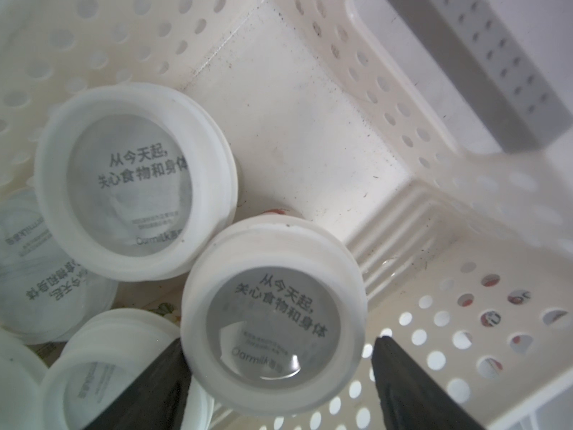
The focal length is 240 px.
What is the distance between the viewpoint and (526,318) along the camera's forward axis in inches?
3.94

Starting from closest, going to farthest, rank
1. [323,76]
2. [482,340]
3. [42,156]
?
[42,156] → [482,340] → [323,76]

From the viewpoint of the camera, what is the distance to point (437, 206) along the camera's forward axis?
0.15 meters

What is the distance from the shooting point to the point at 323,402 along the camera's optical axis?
0.288ft

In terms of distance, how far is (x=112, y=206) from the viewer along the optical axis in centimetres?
9.4

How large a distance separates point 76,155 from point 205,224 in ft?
0.18

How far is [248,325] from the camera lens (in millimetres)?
92

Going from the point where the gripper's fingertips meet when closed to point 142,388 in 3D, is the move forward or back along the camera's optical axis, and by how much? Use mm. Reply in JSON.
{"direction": "back", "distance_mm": 28}

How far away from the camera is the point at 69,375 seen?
100mm

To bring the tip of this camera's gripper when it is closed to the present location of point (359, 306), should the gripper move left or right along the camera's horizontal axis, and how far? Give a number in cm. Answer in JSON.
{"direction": "right", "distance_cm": 2.7}

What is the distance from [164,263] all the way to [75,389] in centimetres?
7.1

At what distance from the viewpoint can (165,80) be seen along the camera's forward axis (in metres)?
0.14

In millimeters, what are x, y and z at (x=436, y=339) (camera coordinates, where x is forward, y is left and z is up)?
(122, -75, -58)

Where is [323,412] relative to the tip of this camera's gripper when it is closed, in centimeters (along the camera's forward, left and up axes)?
(4.3, -2.2, -5.6)

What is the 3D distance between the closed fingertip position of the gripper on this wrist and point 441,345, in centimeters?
7.9

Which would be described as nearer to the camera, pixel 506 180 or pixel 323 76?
pixel 506 180

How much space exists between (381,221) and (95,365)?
164 millimetres

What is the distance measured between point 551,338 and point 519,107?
0.262 ft

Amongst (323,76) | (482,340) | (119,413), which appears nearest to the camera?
(119,413)

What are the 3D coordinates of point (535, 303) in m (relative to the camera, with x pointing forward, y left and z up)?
(0.101, -0.103, -0.034)

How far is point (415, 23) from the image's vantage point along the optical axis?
0.08 meters

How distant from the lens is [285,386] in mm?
89

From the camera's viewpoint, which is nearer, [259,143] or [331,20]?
[331,20]

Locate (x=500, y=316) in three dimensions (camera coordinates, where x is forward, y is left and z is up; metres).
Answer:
(0.108, -0.094, -0.042)

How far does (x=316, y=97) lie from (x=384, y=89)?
46mm

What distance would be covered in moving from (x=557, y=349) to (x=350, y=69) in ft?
0.45
